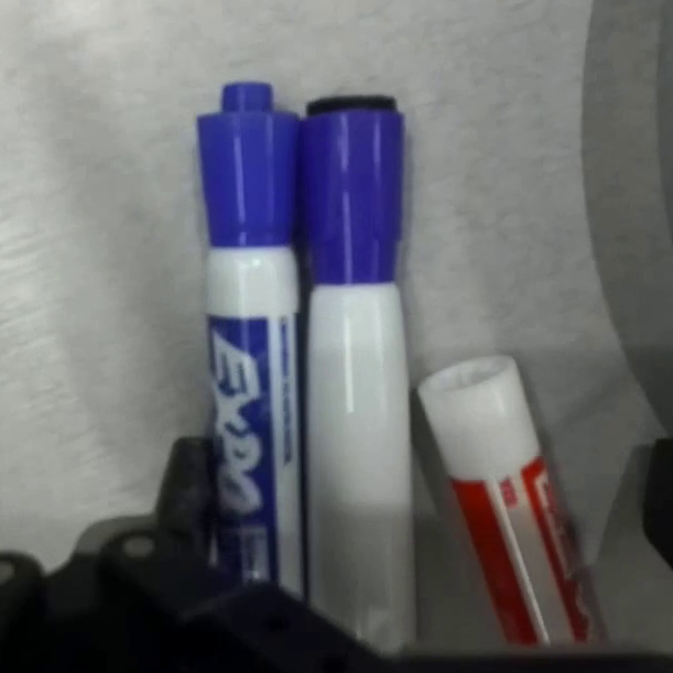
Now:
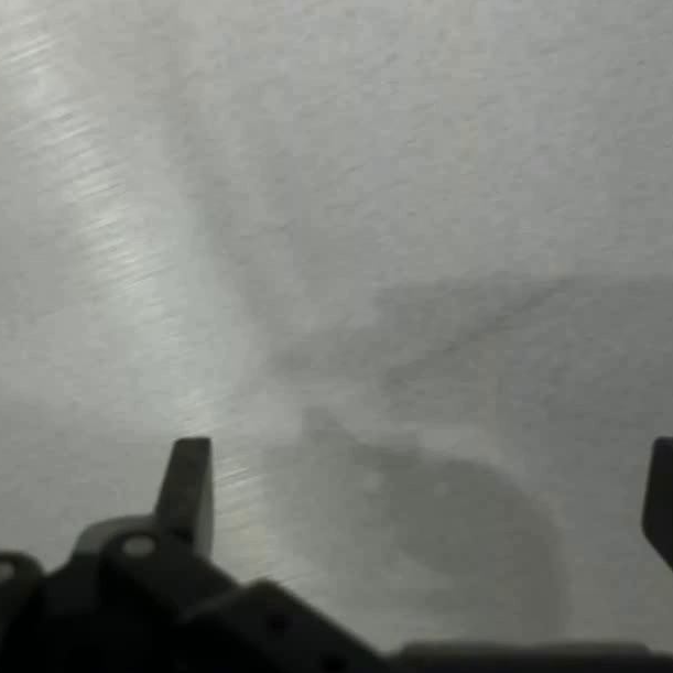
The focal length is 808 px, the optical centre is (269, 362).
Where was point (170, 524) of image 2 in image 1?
on the gripper
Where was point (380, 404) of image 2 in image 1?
hidden
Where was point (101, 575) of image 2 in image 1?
on the gripper
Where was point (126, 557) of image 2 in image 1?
on the gripper
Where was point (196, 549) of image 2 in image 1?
on the gripper
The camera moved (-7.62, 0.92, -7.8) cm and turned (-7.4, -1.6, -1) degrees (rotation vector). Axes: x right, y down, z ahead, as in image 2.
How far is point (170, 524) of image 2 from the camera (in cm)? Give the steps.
Same point in image 1: it moves with the camera, so can't triangulate
Estimated depth ≈ 12.4 cm
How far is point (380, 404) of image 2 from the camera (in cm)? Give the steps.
Same point in image 1: hidden, so can't triangulate
Estimated depth ≈ 25.5 cm
